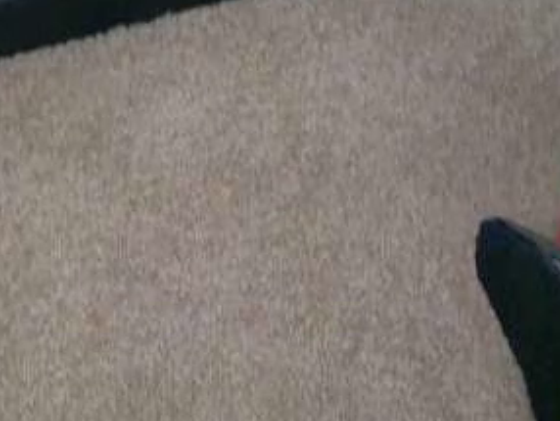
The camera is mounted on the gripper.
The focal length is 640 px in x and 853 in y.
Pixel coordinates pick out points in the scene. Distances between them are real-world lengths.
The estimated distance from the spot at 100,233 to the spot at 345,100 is 197 mm.
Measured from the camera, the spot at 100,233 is 437 mm away.
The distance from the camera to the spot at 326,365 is 404 mm.
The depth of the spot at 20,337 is 401 mm.
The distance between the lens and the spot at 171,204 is 450 mm.
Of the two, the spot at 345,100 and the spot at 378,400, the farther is the spot at 345,100.
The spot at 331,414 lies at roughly 391 mm from the camera.
